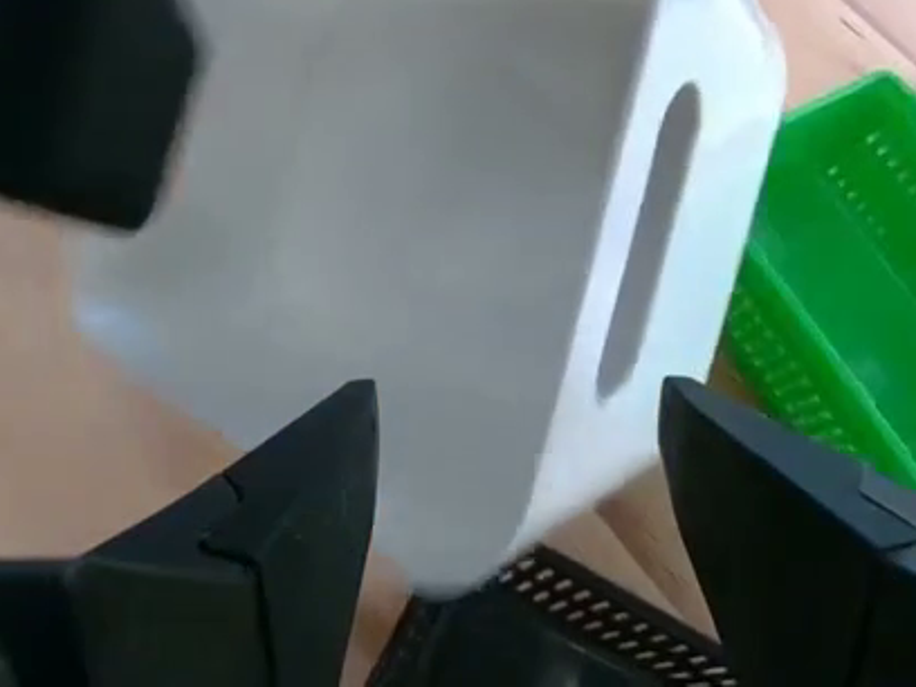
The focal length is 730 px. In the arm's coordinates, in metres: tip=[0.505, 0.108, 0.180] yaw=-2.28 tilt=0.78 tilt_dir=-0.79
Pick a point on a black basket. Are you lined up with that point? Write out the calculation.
Black basket: pixel (551, 627)
Spot straight below the gripper: (442, 527)
Offset right in the image ≈ 0.040 m
Offset up in the image ≈ -0.034 m
Image right, in the arm's axes = (cos(yaw), sin(yaw)) = (cos(-2.28), sin(-2.28)) = (-0.651, -0.759)
Image up, in the arm's axes = (-sin(yaw), cos(yaw)) = (0.759, -0.651)
Move = offset right * image right + offset up * image up = 0.040 * (-0.651, -0.759) + (-0.034) * (0.759, -0.651) = (-0.052, -0.008) m
Target = tip + move = (0.505, 0.108) + (-0.052, -0.008) = (0.453, 0.100) m
Distance to move = sqrt((-0.052)^2 + (-0.008)^2) = 0.053 m
Lined up (within 0.02 m)? 0.053 >= 0.02, so no
